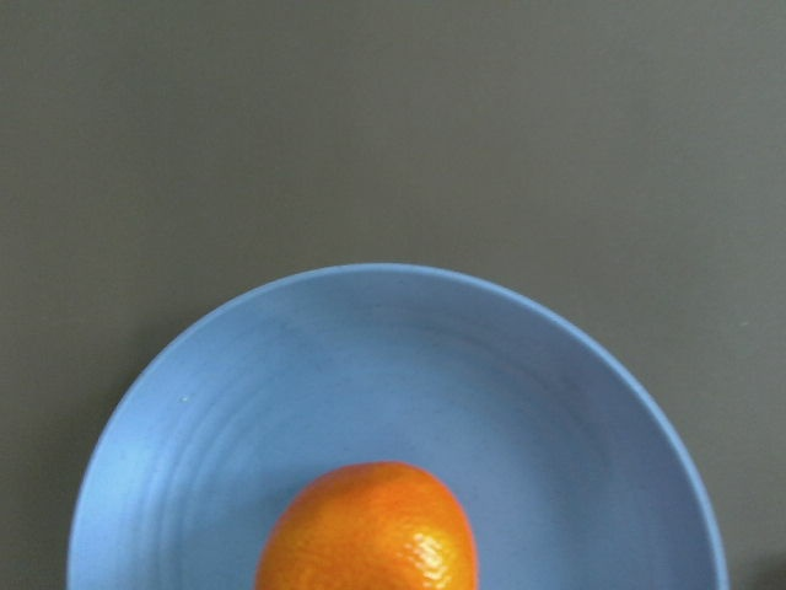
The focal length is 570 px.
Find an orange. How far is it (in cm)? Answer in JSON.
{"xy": [370, 525], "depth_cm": 17.9}
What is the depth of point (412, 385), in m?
0.213
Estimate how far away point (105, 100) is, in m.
0.245
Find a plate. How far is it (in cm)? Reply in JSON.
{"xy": [435, 369], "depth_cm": 21.1}
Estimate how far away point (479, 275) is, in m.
0.218
